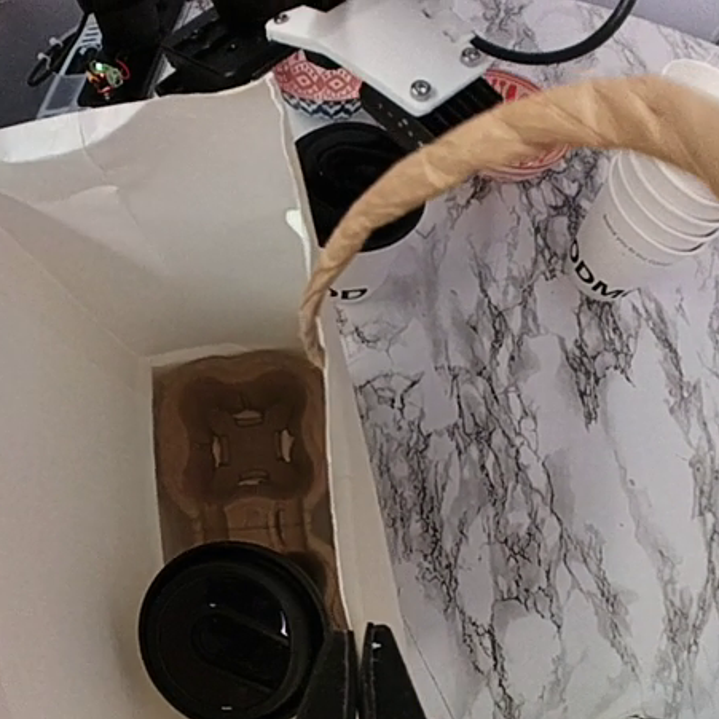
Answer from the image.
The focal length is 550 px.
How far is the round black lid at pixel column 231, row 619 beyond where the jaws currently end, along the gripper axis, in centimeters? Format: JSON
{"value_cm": 8.7}
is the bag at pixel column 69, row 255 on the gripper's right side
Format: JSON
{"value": false}
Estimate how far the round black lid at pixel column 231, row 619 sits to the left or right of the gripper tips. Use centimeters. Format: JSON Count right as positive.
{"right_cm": -5.2}
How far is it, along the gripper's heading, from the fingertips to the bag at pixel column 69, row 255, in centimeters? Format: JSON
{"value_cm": 14.4}
